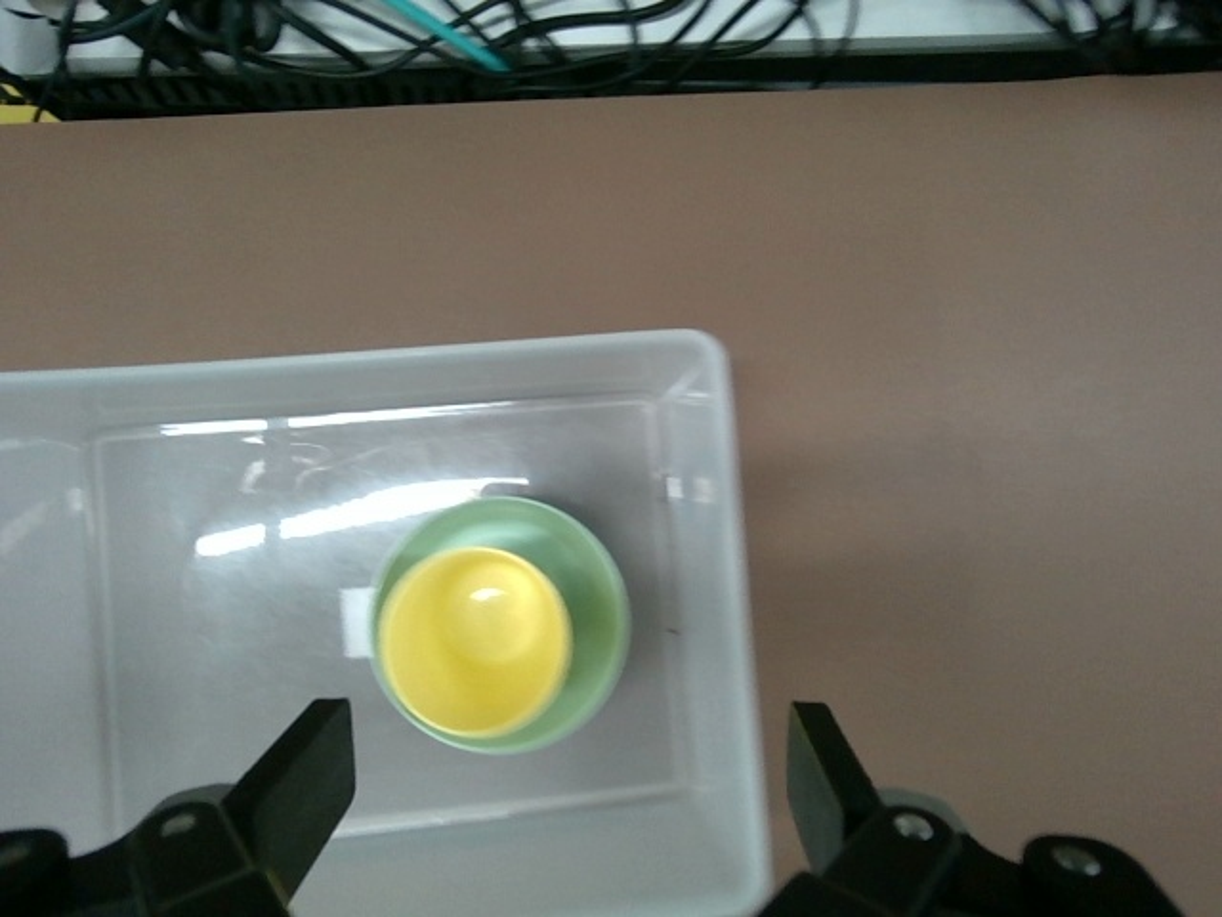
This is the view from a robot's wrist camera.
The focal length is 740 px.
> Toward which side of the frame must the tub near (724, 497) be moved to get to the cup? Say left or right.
left
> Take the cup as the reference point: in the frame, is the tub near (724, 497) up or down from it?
up
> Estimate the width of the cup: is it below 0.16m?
yes
